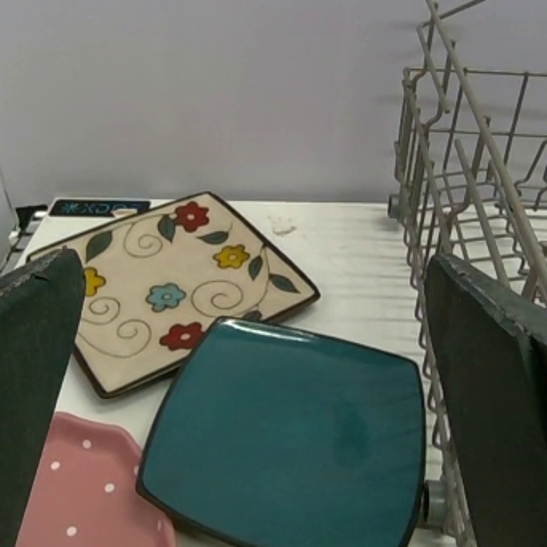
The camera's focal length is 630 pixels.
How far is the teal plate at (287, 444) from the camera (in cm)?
43.3
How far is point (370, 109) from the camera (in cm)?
65.9
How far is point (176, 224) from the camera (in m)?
0.664
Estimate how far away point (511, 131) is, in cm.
64.9
